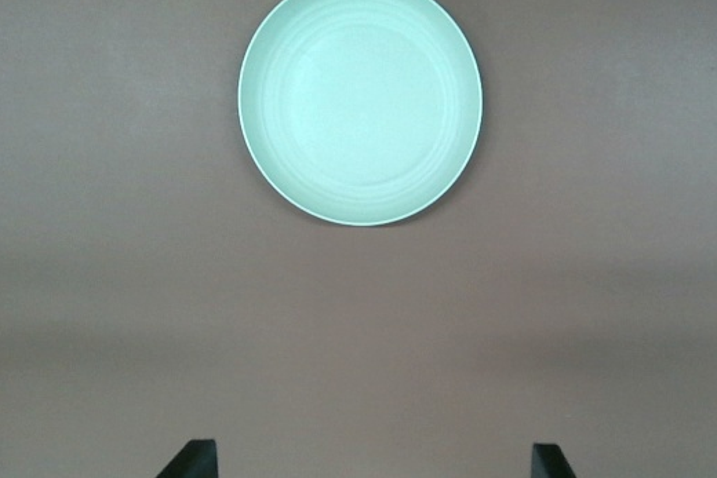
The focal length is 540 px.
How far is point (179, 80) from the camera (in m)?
0.512
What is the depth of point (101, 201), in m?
0.535
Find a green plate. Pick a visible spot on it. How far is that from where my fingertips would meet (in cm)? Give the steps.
Where the fingertips would meet: at (379, 455), depth: about 16.4 cm
Green plate: at (360, 99), depth: about 51.0 cm
Ahead = object depth - fingertip depth = 51.0 - 16.4 = 34.6 cm
Right of the fingertips: about -4.1 cm
Down from the fingertips: about -21.4 cm
Total distance = sqrt(ahead^2 + right^2 + down^2) = sqrt(34.6^2 + (-4.1)^2 + (-21.4)^2) = 40.9 cm
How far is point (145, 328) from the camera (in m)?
0.562
